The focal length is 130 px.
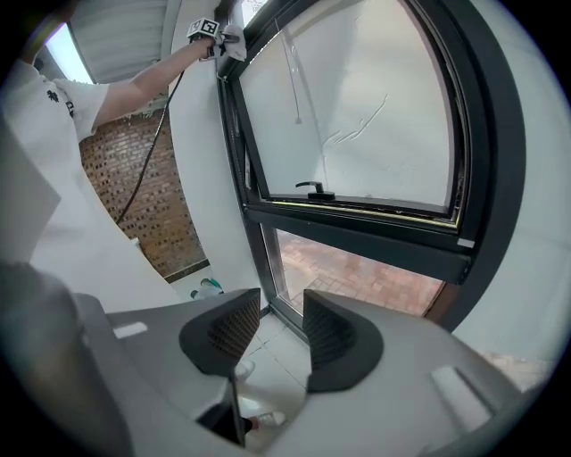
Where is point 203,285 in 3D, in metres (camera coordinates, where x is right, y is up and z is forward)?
(-0.847, -0.625, 1.249)

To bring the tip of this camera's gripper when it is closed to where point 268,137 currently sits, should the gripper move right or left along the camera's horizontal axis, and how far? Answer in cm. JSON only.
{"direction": "left", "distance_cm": 5.9}

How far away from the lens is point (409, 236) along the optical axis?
0.669 feet

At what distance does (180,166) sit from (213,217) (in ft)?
0.980

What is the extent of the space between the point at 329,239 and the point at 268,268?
2.164ft

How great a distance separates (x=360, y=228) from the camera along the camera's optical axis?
0.281 meters

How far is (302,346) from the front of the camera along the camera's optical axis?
72.6cm

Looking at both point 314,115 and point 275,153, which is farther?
point 275,153

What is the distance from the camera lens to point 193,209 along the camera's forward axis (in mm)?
591

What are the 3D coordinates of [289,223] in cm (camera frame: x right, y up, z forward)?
(2.0, 1.0, 46.2)

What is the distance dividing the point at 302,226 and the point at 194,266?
6.165 feet

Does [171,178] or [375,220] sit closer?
[375,220]

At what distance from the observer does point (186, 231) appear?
1.544 metres

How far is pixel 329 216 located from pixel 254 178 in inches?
19.77

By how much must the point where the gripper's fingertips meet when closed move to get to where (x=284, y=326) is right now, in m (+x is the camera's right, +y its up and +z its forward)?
(0.011, -0.706, 0.785)

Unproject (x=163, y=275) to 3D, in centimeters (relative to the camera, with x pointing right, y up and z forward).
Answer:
(-161.4, -65.9, 140.8)

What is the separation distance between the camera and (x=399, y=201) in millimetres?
289

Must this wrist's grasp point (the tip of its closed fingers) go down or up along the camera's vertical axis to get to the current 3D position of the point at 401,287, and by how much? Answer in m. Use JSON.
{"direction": "down", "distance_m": 0.522}

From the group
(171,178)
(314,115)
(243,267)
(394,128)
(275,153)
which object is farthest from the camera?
(171,178)

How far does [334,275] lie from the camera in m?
1.358

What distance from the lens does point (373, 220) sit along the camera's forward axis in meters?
0.255

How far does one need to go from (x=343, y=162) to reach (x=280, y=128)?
0.984 feet

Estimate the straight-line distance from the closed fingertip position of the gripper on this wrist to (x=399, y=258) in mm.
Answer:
275

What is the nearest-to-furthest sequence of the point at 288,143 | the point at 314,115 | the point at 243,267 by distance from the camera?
the point at 314,115
the point at 288,143
the point at 243,267

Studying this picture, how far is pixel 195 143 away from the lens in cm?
52.3

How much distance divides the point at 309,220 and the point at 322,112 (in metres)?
0.342
